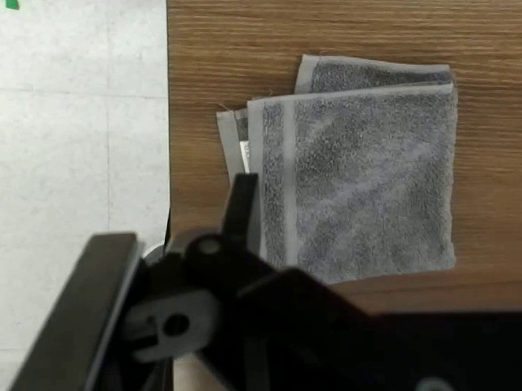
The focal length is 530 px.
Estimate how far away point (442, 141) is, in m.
0.410
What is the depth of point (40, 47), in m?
1.067
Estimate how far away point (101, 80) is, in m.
1.092
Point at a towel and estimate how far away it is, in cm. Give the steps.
Location: (352, 137)
Edge pixels: (349, 280), (352, 58)
Size in pixels = sqrt((352 - 349)**2 + (280 - 58)**2) = 222 px
Real size ~ 18.0 cm
Depth = focal length * real size / size in pixels = 530 * 18.0 / 222 = 43.0 cm
